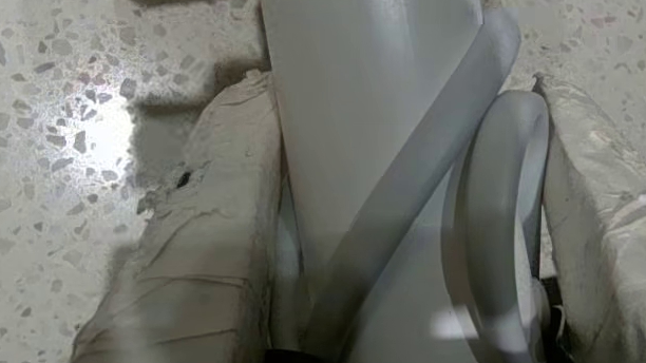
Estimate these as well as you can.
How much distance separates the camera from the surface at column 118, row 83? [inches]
approx. 7.1 inches
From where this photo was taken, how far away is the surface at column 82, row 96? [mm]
approx. 180 millimeters
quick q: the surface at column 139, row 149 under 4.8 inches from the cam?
no
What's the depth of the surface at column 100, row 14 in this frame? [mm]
approx. 179 millimeters
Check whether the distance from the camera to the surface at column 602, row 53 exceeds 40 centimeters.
no
